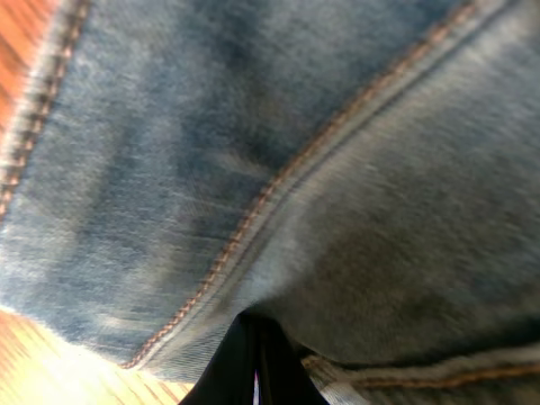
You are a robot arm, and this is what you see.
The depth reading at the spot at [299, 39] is 7.4 cm.
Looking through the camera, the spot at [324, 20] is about 7.2 cm away.
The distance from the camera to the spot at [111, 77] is 8.6 cm.
